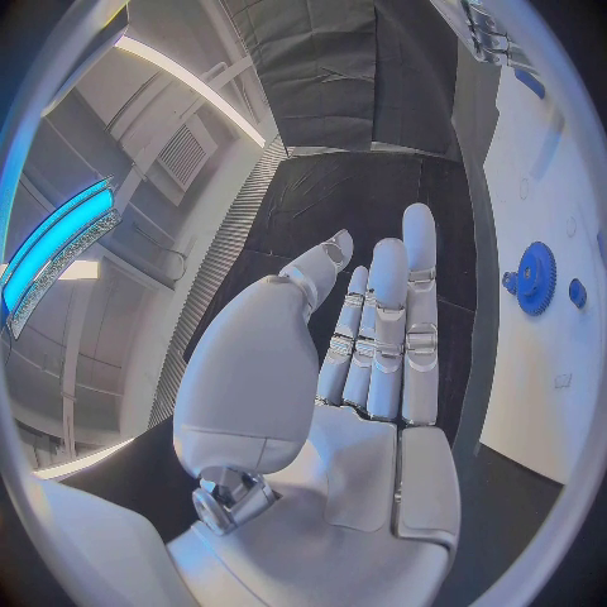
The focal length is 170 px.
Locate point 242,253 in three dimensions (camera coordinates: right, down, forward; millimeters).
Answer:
(-471, -298, 1201)

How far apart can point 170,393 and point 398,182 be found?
194.9cm

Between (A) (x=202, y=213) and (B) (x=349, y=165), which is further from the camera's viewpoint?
(A) (x=202, y=213)

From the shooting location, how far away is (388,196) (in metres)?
0.840

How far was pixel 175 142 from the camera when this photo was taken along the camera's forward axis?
1.216 metres

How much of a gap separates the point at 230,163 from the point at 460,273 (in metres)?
2.534

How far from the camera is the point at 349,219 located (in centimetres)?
90.2

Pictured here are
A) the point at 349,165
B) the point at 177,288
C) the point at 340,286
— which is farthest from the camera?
the point at 177,288

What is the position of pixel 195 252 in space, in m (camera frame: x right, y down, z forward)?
(-1.087, -0.408, 1.463)

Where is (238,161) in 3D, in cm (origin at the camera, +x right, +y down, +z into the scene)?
(-88.6, -149.6, 186.6)

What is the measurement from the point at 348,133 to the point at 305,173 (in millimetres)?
417

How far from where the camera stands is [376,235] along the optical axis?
0.801m

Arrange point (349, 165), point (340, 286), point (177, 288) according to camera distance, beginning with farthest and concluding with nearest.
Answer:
point (177, 288)
point (349, 165)
point (340, 286)

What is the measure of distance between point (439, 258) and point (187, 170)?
2425mm

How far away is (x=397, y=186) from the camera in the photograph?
83.3cm

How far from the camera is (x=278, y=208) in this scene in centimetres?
120.8

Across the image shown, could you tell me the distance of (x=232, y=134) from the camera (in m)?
2.011

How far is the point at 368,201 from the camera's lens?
0.886 m

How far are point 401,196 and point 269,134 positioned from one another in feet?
7.162

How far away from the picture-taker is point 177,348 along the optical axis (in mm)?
1142

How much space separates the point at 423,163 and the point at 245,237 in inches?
52.05

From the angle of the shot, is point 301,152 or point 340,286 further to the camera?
point 301,152

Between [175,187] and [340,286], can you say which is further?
[175,187]
